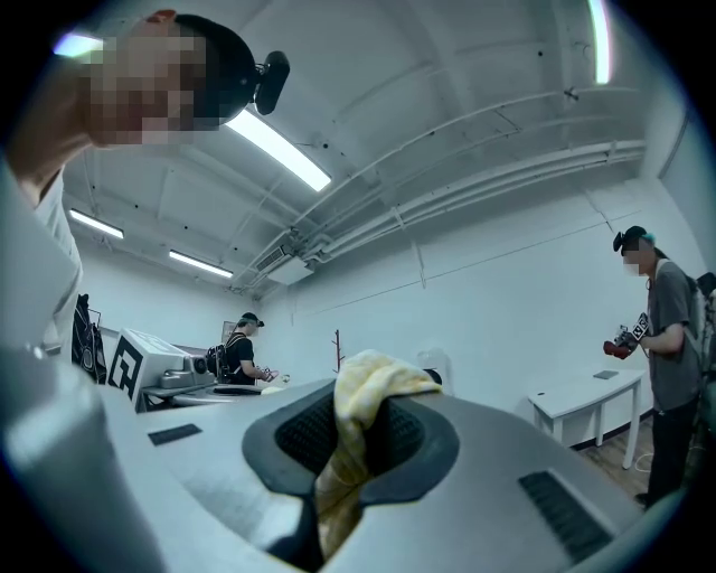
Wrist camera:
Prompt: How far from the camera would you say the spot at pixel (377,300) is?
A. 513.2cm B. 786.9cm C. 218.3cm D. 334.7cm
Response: C. 218.3cm

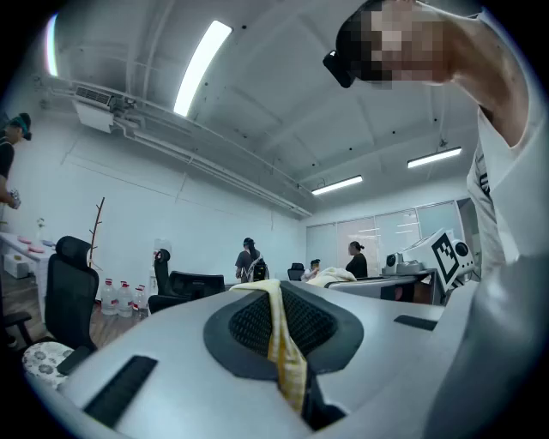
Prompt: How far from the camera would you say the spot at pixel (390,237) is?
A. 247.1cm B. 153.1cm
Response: A. 247.1cm

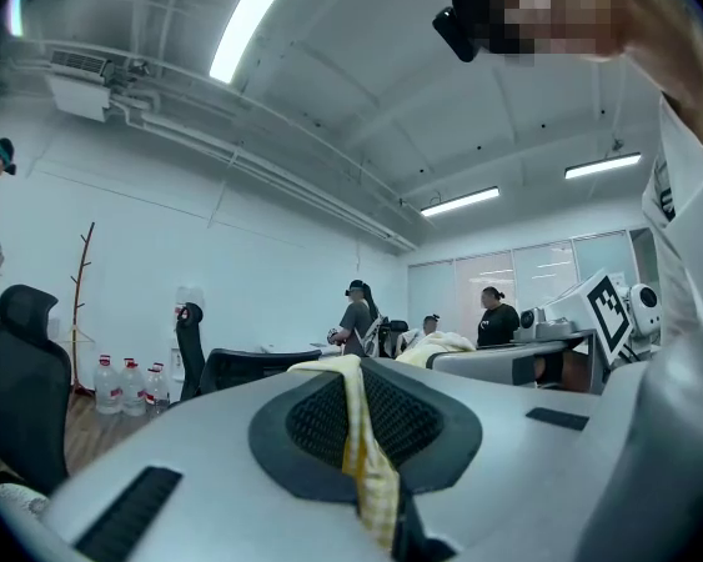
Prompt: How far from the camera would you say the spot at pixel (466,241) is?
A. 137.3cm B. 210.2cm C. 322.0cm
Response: C. 322.0cm

